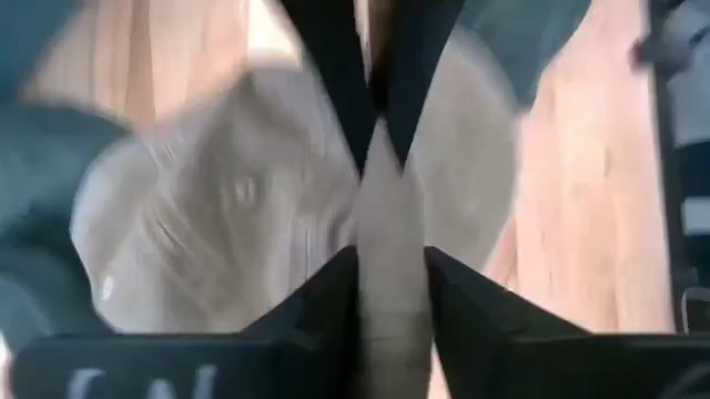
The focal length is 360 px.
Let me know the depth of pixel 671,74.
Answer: About 0.330m
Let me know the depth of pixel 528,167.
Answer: About 0.304m
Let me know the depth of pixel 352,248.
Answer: About 0.105m
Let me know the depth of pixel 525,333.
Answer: About 0.058m
